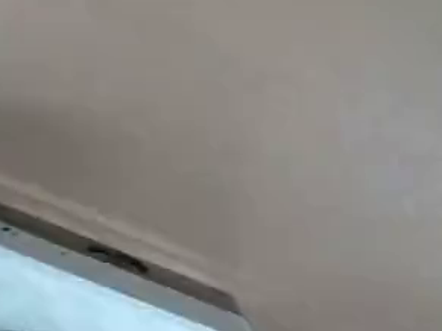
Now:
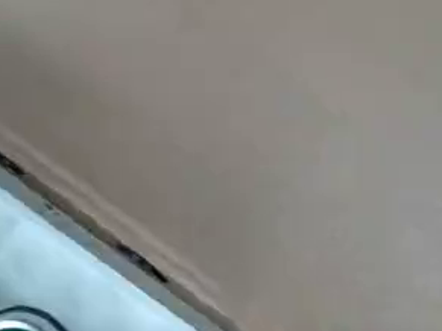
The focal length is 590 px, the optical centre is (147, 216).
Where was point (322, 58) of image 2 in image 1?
[243, 12]
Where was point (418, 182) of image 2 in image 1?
[372, 109]
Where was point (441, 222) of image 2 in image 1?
[405, 142]
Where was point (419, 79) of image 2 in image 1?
[345, 6]
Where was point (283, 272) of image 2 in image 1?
[261, 232]
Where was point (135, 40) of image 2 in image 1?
[56, 44]
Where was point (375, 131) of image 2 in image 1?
[315, 69]
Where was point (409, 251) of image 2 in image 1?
[381, 179]
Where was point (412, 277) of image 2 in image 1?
[391, 203]
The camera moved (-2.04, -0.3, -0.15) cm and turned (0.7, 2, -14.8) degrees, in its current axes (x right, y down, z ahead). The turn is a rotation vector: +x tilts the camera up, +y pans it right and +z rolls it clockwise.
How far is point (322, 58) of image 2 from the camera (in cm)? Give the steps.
Same point in image 1: (243, 12)
Lens distortion: small
Without the rotation = (243, 12) rotated by (-0.7, -2, 14.8) degrees = (269, 50)
Disparity in x = 269 - 322 = -53 px
Pixels from centre = 269 - 147 = 122 px
Depth = (focal length · move right - pixels from centre · move ahead) / disparity = (590 · (-2.04) - 122 · (-0.15)) / (-53) = (-1203.6 - (-18.3)) / (-53) = -1185.3 / (-53) = 22.4 cm
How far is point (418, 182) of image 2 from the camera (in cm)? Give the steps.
Same point in image 1: (372, 109)
Lens distortion: small
Without the rotation = (372, 109) rotated by (-0.7, -2, 14.8) degrees = (367, 175)
Disparity in x = 367 - 418 = -51 px
Pixels from centre = 367 - 147 = 220 px
Depth = (focal length · move right - pixels from centre · move ahead) / disparity = (590 · (-2.04) - 220 · (-0.15)) / (-51) = (-1203.6 - (-33)) / (-51) = -1170.6 / (-51) = 23.0 cm
